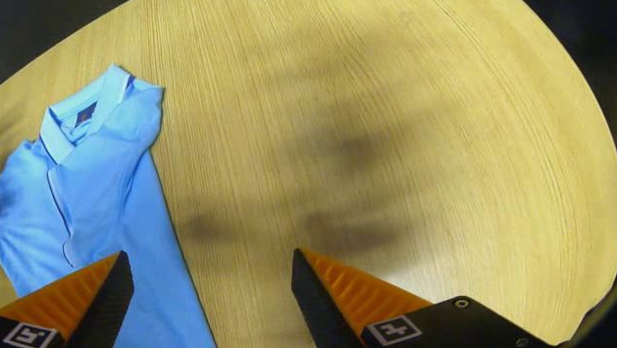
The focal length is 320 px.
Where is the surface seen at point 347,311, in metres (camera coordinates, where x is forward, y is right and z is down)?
(0.103, 0.018, 0.055)

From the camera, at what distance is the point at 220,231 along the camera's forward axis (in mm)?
262

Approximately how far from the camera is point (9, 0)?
22.5 centimetres

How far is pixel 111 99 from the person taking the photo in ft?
1.02

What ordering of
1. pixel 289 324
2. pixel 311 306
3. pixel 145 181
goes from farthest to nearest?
1. pixel 145 181
2. pixel 289 324
3. pixel 311 306

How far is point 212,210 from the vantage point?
10.56 inches

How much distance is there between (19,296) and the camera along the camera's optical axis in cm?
26.1

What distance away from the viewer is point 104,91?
1.045 feet

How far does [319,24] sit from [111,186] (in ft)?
0.98

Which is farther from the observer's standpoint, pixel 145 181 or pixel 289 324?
pixel 145 181

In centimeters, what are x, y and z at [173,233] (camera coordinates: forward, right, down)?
(26.4, -11.8, 6.5)

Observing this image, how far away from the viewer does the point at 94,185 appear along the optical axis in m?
0.28

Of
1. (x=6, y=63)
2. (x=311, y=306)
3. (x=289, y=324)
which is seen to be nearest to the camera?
(x=311, y=306)

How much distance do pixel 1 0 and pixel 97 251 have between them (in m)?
0.43

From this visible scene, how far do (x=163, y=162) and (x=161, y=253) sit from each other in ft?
0.34

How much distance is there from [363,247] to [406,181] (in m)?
0.07

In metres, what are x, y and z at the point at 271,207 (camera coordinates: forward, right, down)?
(0.261, -0.030, 0.032)

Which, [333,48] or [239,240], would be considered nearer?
[239,240]

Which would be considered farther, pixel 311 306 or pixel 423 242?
pixel 423 242

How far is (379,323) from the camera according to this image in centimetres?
9.0

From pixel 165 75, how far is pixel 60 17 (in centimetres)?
26.6

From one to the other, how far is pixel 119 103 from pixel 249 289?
0.27 m

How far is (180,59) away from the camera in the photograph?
1.059 feet
